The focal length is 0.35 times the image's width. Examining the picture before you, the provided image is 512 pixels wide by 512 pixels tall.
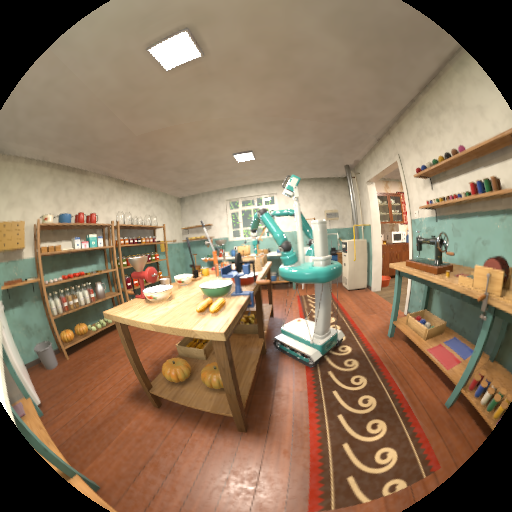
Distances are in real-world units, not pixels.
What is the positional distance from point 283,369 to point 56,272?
293.3 cm

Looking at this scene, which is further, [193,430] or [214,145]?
[214,145]

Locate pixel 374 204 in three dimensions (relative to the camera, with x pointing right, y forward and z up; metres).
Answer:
(2.149, 2.627, 0.934)

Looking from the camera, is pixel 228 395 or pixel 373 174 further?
pixel 373 174

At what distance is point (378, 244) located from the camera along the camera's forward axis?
2.689m

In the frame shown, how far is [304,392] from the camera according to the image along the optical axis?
0.995 m

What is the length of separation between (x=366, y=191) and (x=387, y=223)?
4.373ft

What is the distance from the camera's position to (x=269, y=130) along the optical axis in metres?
1.870

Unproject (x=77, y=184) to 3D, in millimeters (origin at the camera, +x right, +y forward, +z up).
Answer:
(-2636, 1503, 1056)

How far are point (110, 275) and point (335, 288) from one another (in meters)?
4.221

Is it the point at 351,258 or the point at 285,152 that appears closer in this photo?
the point at 285,152

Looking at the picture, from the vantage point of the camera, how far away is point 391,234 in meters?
3.311

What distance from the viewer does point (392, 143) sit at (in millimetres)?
1525

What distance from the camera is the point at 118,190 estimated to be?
2.376 metres

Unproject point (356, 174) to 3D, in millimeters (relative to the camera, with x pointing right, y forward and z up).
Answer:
(2080, 2996, 1687)

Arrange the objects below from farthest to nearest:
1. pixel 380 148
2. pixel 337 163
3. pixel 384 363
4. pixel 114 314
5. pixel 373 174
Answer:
pixel 337 163 → pixel 373 174 → pixel 380 148 → pixel 384 363 → pixel 114 314

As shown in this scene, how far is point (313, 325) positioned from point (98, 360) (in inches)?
95.81

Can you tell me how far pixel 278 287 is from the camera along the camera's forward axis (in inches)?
156.91

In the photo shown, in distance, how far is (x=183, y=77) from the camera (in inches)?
32.29

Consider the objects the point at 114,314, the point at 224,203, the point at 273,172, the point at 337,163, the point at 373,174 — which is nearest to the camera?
the point at 114,314

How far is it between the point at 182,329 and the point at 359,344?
167.6 cm

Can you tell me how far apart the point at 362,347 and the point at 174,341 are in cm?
210.1

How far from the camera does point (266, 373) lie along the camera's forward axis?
4.186ft
